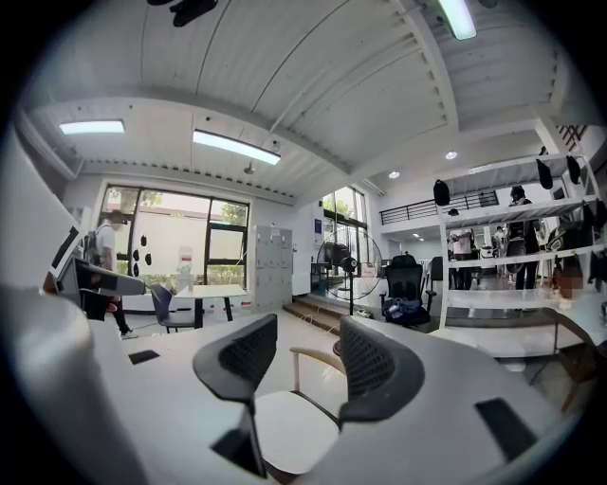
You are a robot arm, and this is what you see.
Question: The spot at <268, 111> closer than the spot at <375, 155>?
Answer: Yep

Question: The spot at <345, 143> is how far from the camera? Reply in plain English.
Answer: The camera sees the spot at <345, 143> at a depth of 2.17 m.

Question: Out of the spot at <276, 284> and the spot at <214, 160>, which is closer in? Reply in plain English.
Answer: The spot at <276, 284> and the spot at <214, 160> differ in depth, and the closer of them is the spot at <214, 160>.

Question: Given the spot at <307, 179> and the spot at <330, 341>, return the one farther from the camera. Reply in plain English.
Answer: As for the spot at <307, 179> and the spot at <330, 341>, the farther away is the spot at <307, 179>.

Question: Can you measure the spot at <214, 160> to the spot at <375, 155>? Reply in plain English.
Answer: Measured point to point, the spot at <214, 160> and the spot at <375, 155> are 3.15 m apart.

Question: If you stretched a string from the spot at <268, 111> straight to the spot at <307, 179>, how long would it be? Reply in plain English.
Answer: The straight-line distance between the spot at <268, 111> and the spot at <307, 179> is 1.92 m.

